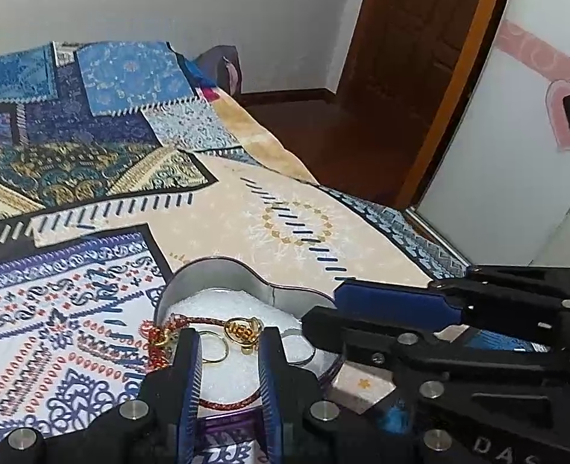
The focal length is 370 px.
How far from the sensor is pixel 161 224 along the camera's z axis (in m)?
0.267

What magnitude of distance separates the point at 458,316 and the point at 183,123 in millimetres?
538

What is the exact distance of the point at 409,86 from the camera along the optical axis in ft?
5.817

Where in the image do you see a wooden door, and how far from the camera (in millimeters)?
(423, 15), 1547 millimeters

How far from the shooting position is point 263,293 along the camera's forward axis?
0.678 feet

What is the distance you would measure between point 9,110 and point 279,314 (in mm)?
562

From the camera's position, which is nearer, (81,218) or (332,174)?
(81,218)

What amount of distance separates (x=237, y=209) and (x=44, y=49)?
65.0 centimetres

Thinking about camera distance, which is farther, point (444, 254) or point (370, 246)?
point (444, 254)

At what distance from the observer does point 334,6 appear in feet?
5.923

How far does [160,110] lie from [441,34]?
1.564 meters

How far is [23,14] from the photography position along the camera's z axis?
868mm

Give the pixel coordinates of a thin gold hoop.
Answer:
(214, 348)

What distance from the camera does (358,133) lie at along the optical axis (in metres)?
2.067

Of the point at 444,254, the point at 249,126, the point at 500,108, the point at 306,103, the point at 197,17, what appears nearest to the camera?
the point at 444,254

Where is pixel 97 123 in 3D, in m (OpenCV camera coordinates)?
(-0.291, -0.175, 0.515)

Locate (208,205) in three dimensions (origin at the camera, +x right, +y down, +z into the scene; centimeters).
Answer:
(-6.1, -2.2, 29.3)

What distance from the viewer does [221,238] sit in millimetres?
263

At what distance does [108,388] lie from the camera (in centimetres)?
16.5

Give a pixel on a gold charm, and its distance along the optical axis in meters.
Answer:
(242,330), 0.187 meters

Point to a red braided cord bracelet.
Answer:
[231,403]
